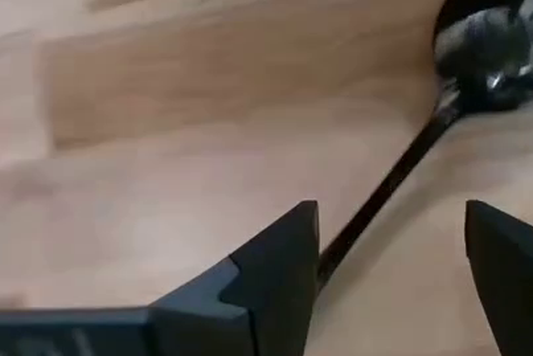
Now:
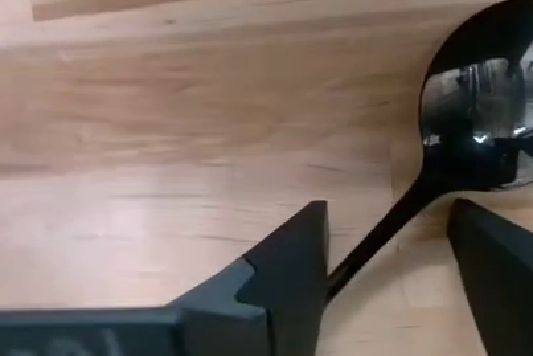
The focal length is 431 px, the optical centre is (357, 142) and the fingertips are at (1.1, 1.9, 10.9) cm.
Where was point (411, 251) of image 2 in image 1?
[434, 180]
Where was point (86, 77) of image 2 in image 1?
[135, 55]
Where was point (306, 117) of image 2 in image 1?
[332, 67]
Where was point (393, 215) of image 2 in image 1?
[411, 151]
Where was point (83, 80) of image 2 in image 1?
[133, 58]
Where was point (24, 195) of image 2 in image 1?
[87, 164]
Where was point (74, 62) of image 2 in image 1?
[125, 44]
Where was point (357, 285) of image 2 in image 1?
[375, 230]
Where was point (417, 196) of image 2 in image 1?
[434, 128]
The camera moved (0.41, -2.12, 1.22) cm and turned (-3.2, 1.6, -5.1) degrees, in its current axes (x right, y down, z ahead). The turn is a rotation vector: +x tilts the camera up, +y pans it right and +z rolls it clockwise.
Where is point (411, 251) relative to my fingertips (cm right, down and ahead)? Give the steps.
In image 1: (434, 180)
Lens distortion: small
Corrected for the turn = (434, 180) rotated by (3.2, -1.6, 5.1) degrees = (419, 162)
Parallax in y = 162 - 251 = -89 px
Pixels from centre = 162 - 142 = 20 px
Depth = (focal length * move down - pixels from centre * move ahead) / parallax = (431 * (-2.12) - 20 * 1.22) / (-89) = (-913.72 - 24.4) / (-89) = -938.12 / (-89) = 10.5 cm
Right of the camera = (x - centre x) * depth / focal length = (411 - 357) * 10.5 / 431 = 1.3 cm
Down from the camera = (y - centre y) * depth / focal length = (251 - 142) * 10.5 / 431 = 2.7 cm
Offset = (right, down, depth) - fingertips = (1.3, 2.7, 10.5) - (1.1, 1.9, 10.9) = (0.2, 0.8, -0.4) cm
Would closing now pinch that exact spot? yes
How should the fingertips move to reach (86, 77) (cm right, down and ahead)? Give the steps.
In image 1: (135, 55)
Lens distortion: small
Corrected for the turn = (135, 55) rotated by (3.2, -1.6, 5.1) degrees = (126, 8)
Parallax in y = 8 - 77 = -69 px
Pixels from centre = 8 - 142 = -134 px
Depth = (focal length * move down - pixels from centre * move ahead) / parallax = (431 * (-2.12) - (-134) * 1.22) / (-69) = (-913.72 - (-163.48)) / (-69) = -750.24 / (-69) = 10.9 cm
Right of the camera = (x - centre x) * depth / focal length = (86 - 357) * 10.9 / 431 = -6.9 cm
Down from the camera = (y - centre y) * depth / focal length = (77 - 142) * 10.9 / 431 = -1.6 cm
Offset = (right, down, depth) - fingertips = (-6.9, -1.6, 10.9) - (1.1, 1.9, 10.9) = (-8.0, -3.5, 0.0) cm
Would closing now pinch that exact spot? no
